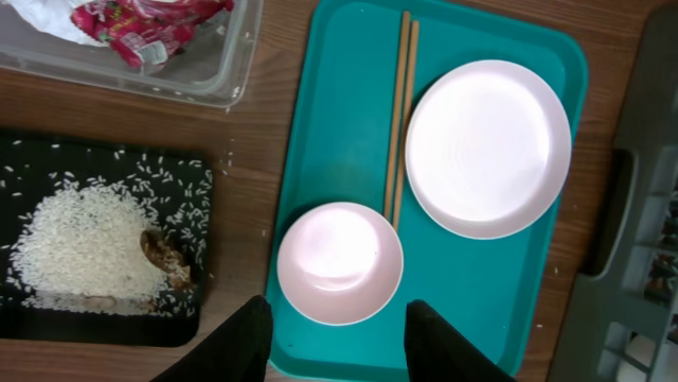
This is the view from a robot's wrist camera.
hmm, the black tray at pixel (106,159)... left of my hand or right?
left
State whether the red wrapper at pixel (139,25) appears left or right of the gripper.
left
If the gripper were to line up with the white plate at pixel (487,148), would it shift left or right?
right
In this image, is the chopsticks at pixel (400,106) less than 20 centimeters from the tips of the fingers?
no
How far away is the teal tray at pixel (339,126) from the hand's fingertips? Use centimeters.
28 centimeters
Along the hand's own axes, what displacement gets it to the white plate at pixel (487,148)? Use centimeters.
right by 16 centimeters; down by 5 centimeters; forward by 29 centimeters
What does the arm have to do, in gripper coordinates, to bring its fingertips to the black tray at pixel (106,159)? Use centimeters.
left by 23 centimeters; down by 5 centimeters; forward by 24 centimeters
